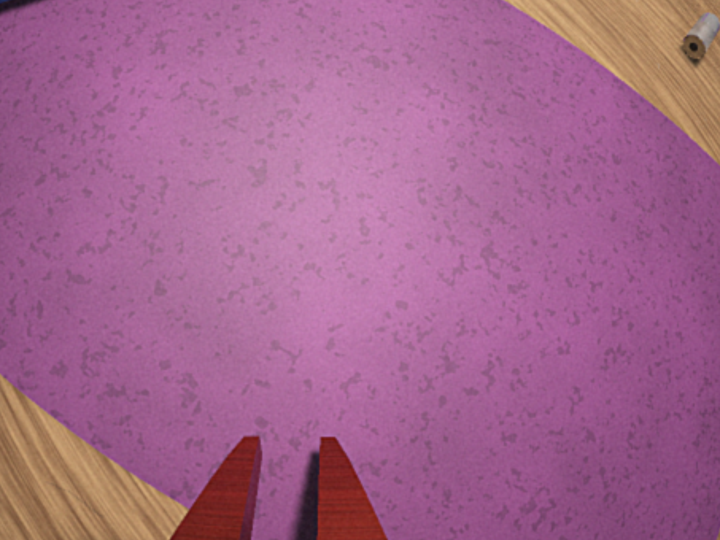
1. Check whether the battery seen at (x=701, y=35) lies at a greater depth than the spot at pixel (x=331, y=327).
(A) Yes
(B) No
A
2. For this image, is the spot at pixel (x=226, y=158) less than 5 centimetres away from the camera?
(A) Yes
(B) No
B
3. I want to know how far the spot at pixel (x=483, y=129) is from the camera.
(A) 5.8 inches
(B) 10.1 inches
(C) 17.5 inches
A
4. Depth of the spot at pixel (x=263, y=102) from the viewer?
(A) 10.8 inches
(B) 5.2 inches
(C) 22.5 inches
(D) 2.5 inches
B
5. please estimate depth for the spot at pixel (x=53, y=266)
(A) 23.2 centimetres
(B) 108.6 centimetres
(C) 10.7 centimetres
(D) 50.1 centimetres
C
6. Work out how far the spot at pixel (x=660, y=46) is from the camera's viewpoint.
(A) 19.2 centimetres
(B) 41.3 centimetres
A
